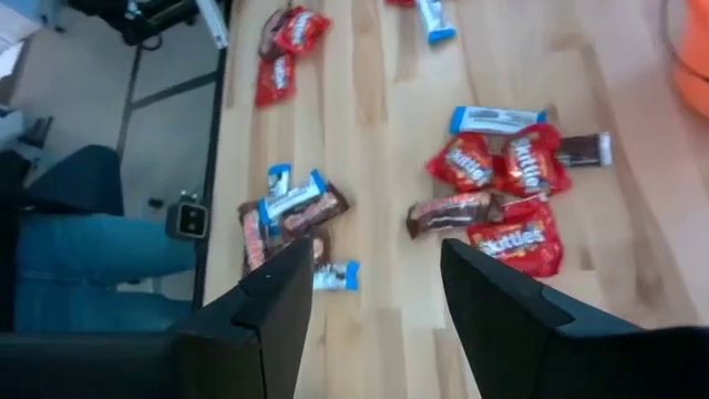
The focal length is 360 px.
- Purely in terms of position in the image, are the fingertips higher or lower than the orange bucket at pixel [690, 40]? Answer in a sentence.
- The fingertips are lower in the image.
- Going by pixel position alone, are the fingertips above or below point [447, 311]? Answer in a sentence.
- In the picture, the fingertips are above point [447, 311].
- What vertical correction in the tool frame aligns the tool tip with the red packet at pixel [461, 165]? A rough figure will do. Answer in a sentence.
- The up/down move of the end effector in its own frame that lines it up with the red packet at pixel [461, 165] is 4 cm down.
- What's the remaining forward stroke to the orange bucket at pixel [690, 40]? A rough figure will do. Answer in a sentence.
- The forward offset of the orange bucket at pixel [690, 40] from the gripper's fingertips along the approach axis is 17 cm.
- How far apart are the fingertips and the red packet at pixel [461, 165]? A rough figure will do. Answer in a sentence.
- Measured from the fingertips, the red packet at pixel [461, 165] is 27 cm away.
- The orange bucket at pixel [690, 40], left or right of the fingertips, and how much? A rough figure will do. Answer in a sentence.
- To line the gripper up with the orange bucket at pixel [690, 40], it needs to move 22 cm right.
